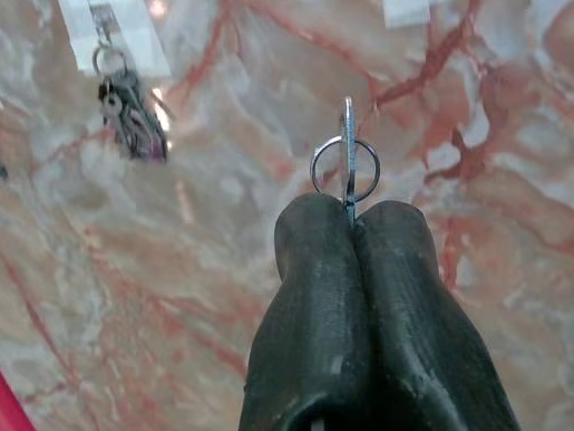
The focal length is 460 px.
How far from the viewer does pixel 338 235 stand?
0.085m

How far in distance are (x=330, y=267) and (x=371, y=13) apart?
0.305m

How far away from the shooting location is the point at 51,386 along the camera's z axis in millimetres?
720

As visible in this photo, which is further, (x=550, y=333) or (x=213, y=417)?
(x=213, y=417)

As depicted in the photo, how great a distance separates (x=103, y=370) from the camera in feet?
2.137

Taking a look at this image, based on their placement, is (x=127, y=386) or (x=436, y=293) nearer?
(x=436, y=293)

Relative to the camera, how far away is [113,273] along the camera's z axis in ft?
1.796

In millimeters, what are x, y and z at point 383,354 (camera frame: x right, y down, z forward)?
(13, 19, 62)

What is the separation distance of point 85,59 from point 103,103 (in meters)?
0.043

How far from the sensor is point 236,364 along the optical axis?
0.558 m

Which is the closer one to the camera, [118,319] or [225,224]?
[225,224]

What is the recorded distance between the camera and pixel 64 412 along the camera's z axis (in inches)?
29.34

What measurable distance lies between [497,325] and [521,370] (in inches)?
2.42

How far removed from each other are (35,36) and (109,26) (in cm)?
8.1

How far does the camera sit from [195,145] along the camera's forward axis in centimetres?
42.7

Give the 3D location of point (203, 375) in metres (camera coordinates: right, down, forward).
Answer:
(-0.107, 0.205, 0.589)

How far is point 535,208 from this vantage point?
0.358 meters

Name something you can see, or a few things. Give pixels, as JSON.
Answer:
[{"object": "key ring", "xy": [343, 164]}]
